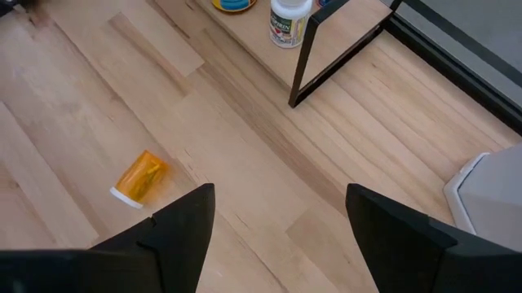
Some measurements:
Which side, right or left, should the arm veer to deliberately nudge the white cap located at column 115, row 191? Left
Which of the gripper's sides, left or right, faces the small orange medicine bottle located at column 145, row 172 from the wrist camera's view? Left
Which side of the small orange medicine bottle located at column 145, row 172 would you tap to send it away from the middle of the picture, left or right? Right
